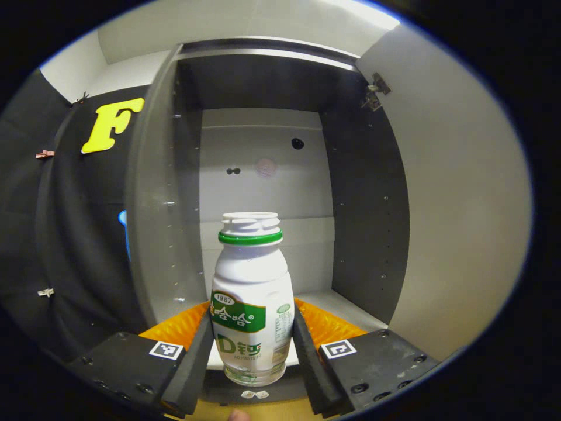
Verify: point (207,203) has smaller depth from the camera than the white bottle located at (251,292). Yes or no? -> no
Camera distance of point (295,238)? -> about 381 millimetres
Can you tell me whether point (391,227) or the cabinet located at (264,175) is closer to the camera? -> point (391,227)
